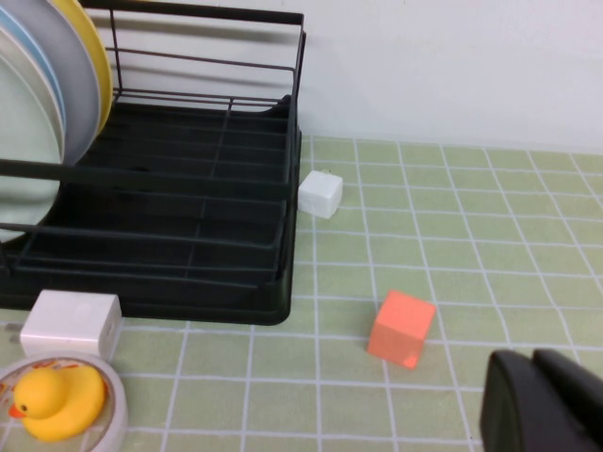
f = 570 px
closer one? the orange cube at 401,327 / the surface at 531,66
orange cube at 401,327
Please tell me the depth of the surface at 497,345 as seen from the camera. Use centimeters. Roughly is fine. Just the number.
44
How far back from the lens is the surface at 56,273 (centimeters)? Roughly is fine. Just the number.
42
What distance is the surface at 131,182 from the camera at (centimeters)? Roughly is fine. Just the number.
35
